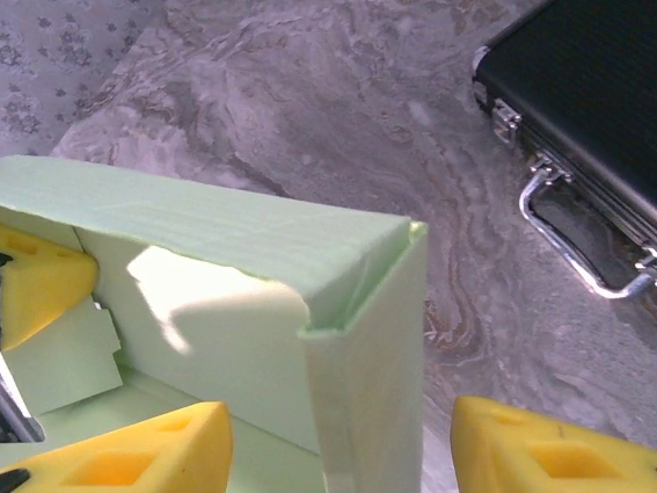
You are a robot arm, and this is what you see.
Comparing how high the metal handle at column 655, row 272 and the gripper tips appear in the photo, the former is higher.
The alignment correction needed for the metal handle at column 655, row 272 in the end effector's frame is 20cm right and 6cm down.
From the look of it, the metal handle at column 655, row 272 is 27cm from the camera.
